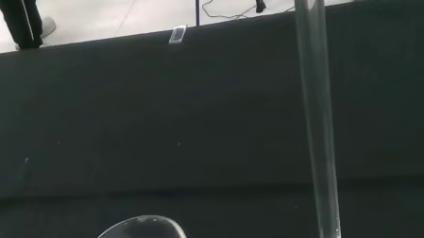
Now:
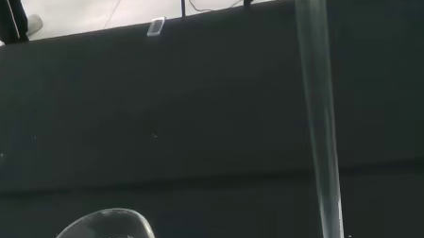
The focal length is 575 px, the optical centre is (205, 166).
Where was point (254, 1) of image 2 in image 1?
[267, 8]
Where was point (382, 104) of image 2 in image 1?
[406, 117]
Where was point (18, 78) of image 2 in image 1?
[41, 83]
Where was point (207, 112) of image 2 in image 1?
[230, 121]
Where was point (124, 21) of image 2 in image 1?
[137, 25]
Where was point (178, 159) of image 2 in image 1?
[201, 166]
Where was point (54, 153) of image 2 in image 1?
[78, 158]
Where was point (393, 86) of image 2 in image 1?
[416, 99]
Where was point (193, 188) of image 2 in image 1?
[217, 196]
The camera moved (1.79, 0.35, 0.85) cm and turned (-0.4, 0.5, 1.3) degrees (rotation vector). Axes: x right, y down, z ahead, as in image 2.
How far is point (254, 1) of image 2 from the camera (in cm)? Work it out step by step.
Match in image 1: (267, 8)
Lens distortion: small
With the camera's turn undone = (267, 8) rotated by (0.4, -0.5, -1.3) degrees = (258, 3)
Shift in x = 258 − 254 = 4 px, too small to triangulate
Depth ≈ 250.6 cm
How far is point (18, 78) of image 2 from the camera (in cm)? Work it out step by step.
Match in image 1: (41, 83)
Lens distortion: small
With the camera's turn undone = (41, 83) rotated by (0.4, -0.5, -1.3) degrees = (33, 82)
Shift in x = 33 − 18 = 15 px
Pixels from centre = 33 − 205 = -172 px
Depth = (focal length × move right − pixels from centre × move ahead) / shift = (575 × 1.79 − (-172) × 0.85) / 15 = (1029.25 − (-146.2)) / 15 = 1175.45 / 15 = 78.4 cm
